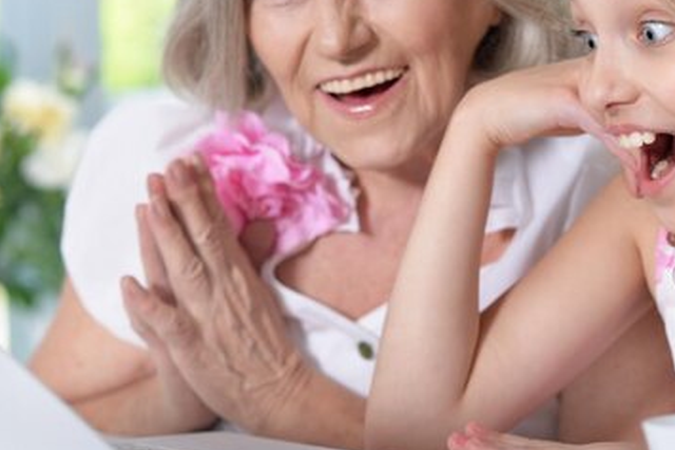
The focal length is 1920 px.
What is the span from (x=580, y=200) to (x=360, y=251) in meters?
0.26

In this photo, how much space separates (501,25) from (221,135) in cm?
35

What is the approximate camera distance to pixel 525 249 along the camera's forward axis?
2.10 meters

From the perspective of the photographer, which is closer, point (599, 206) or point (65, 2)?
point (599, 206)

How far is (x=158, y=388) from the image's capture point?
217 centimetres

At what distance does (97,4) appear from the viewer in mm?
4010

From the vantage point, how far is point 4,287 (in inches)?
142

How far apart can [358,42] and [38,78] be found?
2.05 metres

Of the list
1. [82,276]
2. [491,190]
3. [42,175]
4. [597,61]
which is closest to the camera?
[597,61]

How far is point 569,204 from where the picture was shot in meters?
2.14

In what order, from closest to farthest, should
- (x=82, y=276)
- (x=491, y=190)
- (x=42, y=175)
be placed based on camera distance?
(x=491, y=190), (x=82, y=276), (x=42, y=175)

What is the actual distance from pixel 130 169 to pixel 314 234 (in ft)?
0.91

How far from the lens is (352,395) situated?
6.87ft

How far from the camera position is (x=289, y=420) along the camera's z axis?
2.04 m

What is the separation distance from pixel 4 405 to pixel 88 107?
2865 millimetres

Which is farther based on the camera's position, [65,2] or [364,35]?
[65,2]

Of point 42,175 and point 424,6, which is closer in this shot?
point 424,6

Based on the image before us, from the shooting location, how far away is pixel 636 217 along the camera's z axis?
1832mm

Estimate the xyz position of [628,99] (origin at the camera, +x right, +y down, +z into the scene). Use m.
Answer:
(0.24, -0.10, 1.60)

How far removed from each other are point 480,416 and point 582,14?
433mm

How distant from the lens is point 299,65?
2088mm

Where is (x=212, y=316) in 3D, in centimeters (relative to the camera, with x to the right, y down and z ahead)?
(-13, 10, 206)

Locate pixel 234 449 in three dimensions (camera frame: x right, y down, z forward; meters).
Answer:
(-0.09, 0.19, 1.67)
